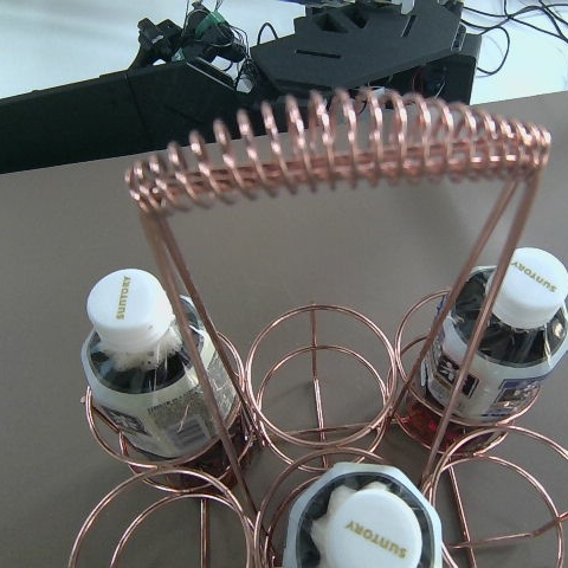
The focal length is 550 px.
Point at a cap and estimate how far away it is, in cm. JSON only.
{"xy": [130, 314], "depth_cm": 21.7}
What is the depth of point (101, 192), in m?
0.535
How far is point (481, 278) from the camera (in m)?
0.260
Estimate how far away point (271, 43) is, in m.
0.646
